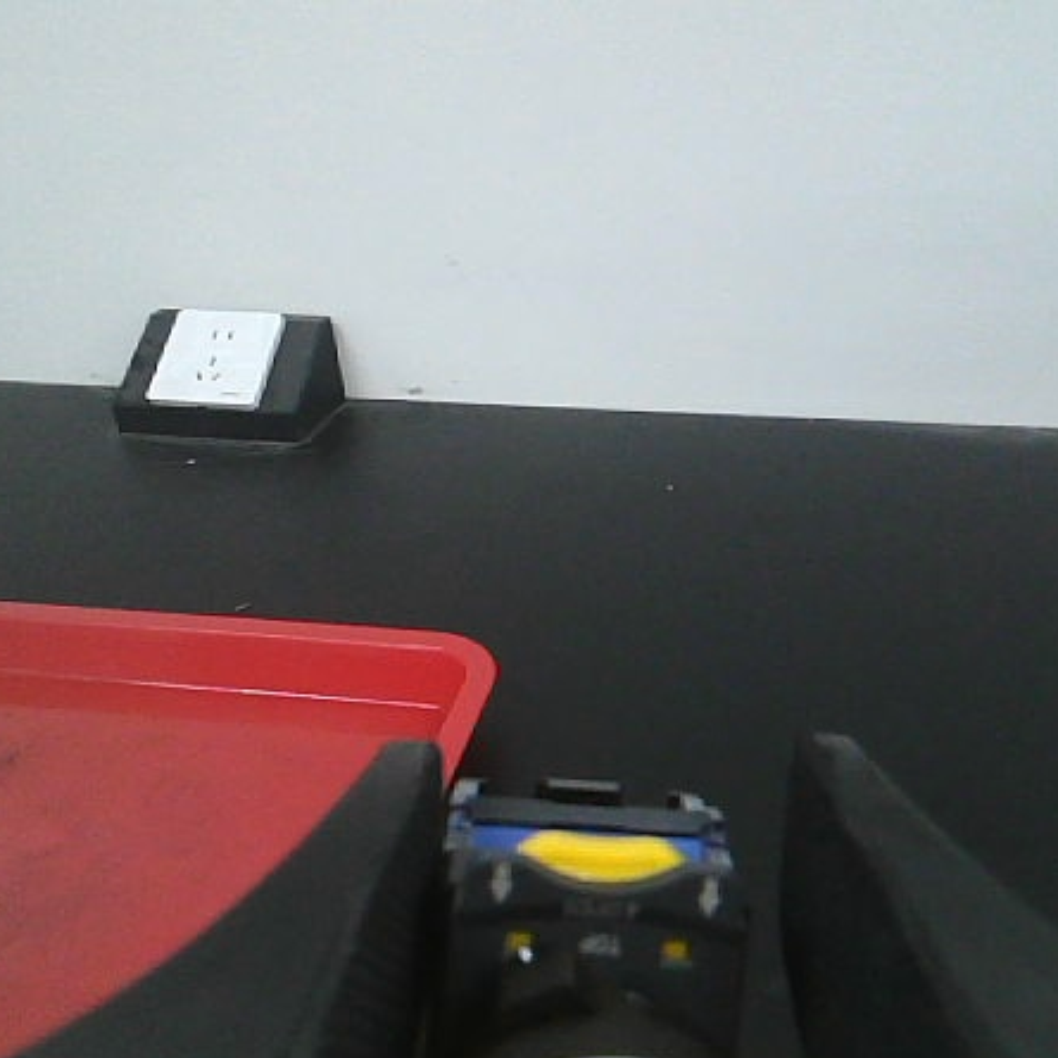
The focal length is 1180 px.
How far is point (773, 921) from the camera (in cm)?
46.7
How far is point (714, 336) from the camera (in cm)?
86.2
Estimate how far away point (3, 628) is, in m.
0.61
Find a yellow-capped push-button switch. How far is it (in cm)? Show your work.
Position in the image: (586, 857)
Opposite edges: (521, 853), (683, 861)
Size in the image = √((683 − 521)² + (861 − 853)²) = 162 px
Actual size ≈ 1.3 cm
Depth = focal length × actual size ÷ size in the image = 1180 × 1.3 ÷ 162 = 9.5 cm
